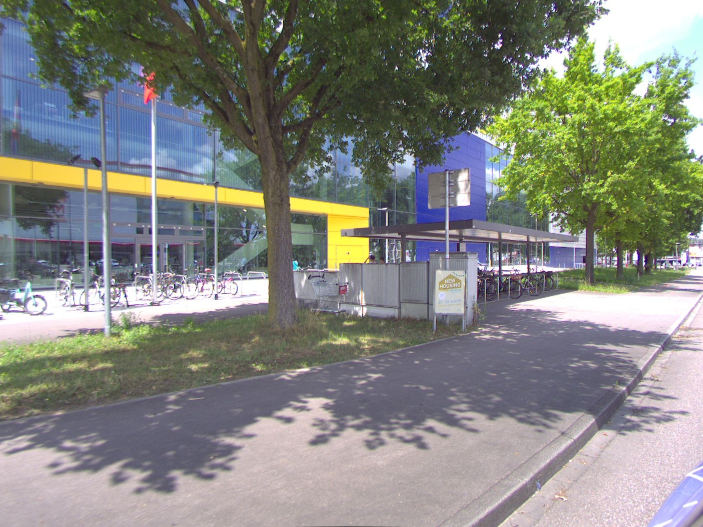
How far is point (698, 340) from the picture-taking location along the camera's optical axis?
8.84 meters

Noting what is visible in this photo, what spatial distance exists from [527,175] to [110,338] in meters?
22.7

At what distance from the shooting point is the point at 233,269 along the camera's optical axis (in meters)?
17.2

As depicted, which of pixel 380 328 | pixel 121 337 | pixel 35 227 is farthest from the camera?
pixel 35 227

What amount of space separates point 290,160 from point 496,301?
401 inches

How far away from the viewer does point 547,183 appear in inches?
961

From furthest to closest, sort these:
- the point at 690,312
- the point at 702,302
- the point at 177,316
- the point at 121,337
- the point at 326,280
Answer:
the point at 702,302
the point at 690,312
the point at 326,280
the point at 177,316
the point at 121,337

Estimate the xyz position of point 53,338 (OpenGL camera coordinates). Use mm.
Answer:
(-5163, -1257, -7558)

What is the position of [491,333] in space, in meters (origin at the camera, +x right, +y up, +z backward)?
(2.73, -1.31, -8.56)

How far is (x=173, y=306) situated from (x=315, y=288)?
4650 millimetres

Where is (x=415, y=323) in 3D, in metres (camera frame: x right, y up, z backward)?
(1.45, -1.31, -9.93)

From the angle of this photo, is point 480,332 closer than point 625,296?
Yes

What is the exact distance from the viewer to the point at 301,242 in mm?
56832

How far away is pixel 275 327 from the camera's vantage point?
750 cm

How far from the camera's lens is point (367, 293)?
11580 mm

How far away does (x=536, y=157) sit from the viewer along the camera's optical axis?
84.7 ft

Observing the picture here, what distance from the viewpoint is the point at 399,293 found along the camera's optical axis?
431 inches

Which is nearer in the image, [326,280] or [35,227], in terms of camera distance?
[326,280]

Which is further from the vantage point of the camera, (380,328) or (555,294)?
(555,294)

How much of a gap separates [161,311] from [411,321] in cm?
722

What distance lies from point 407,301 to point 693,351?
559cm

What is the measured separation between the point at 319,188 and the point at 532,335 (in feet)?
139

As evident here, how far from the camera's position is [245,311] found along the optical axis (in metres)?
12.5
